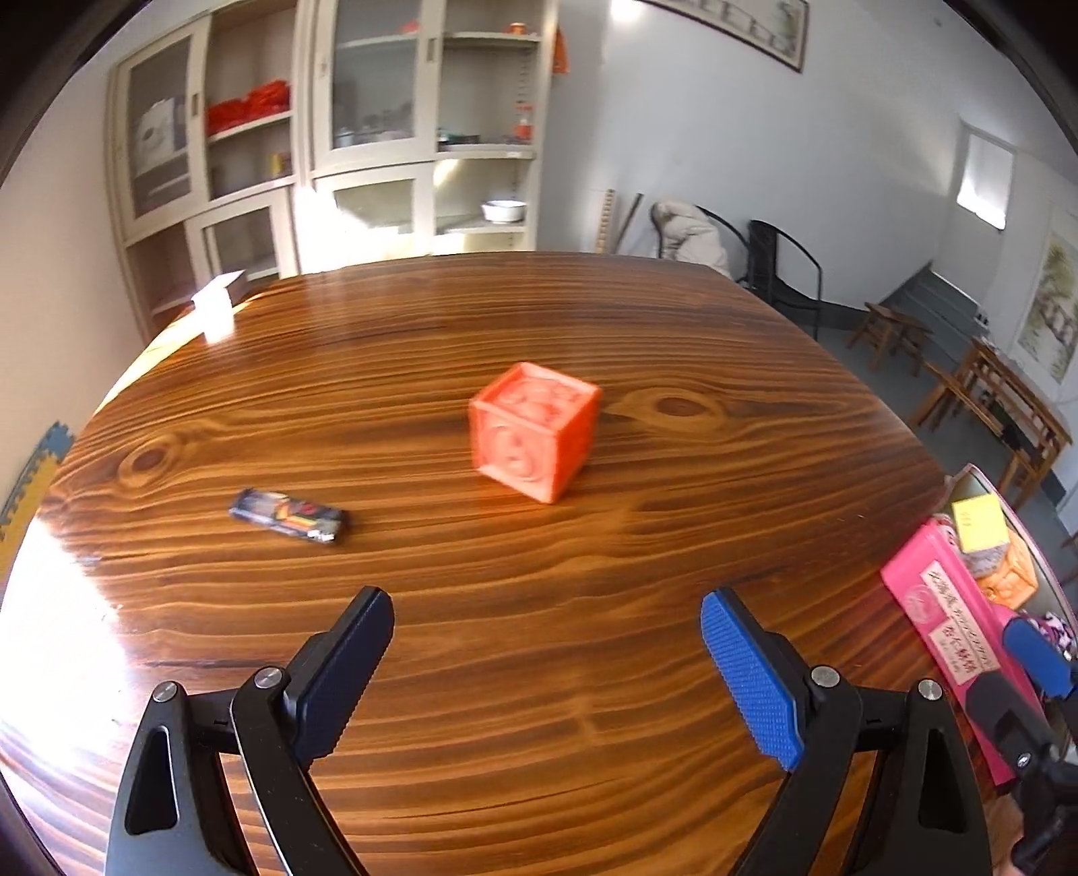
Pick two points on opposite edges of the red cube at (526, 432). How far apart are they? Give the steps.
Physical span ~ 7.3 cm
Endpoints: (508, 486), (549, 368)
Span in pixels = sqrt((549 - 508)**2 + (486 - 368)**2) = 125 px
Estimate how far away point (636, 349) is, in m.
0.39
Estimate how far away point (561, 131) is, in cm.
137.0
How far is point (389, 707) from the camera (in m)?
0.15
